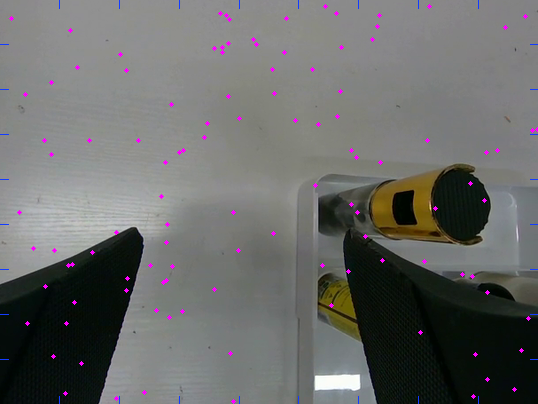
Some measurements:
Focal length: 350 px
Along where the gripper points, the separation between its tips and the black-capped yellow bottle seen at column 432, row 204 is 0.028 metres.
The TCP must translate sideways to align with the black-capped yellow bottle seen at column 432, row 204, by 0.098 metres right.
